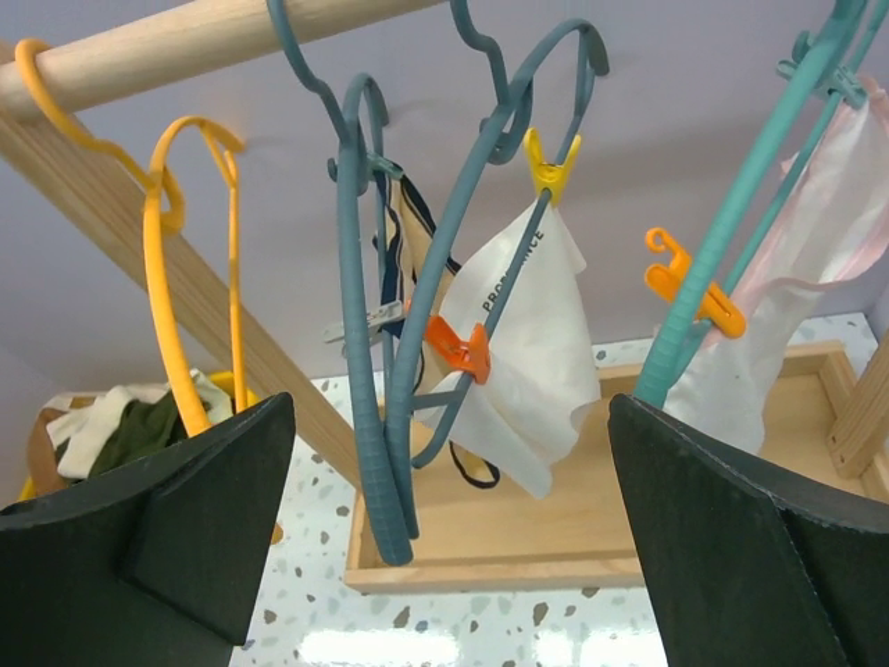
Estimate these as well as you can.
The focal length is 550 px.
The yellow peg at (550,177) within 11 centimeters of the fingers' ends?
No
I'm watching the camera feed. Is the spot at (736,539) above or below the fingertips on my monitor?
Below
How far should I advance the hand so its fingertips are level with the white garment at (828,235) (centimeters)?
~17.7 centimeters
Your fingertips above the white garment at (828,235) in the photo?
No
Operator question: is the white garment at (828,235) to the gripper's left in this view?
No
